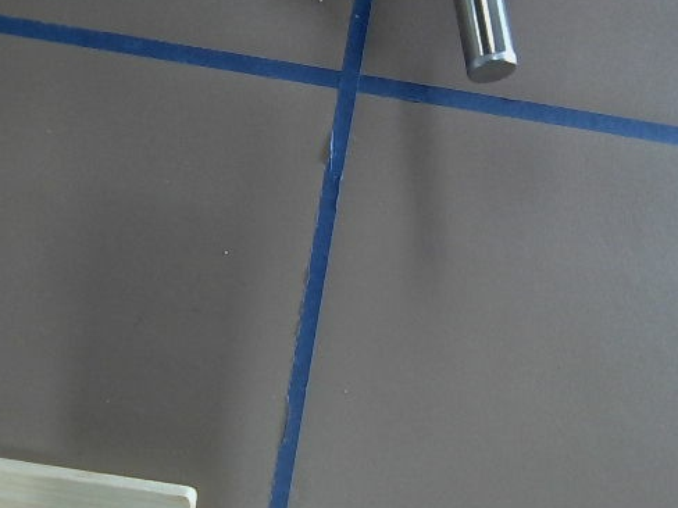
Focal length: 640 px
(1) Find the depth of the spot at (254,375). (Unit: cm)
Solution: 35.6 centimetres
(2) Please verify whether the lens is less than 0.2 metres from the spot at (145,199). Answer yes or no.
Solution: no
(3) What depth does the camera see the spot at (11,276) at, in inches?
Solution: 14.0 inches
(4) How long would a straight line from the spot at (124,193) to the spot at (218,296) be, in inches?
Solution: 3.1 inches
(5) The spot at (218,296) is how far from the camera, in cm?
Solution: 35.7 centimetres
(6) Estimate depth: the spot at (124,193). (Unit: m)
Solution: 0.358 metres
